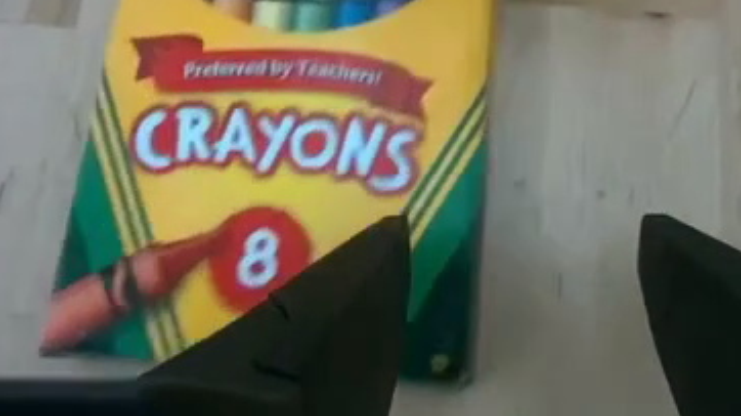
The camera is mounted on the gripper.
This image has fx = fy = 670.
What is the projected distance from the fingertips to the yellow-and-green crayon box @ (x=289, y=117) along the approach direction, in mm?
about 16mm

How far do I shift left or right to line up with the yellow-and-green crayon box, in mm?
43mm left

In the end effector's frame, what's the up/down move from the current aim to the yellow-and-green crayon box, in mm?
15mm up

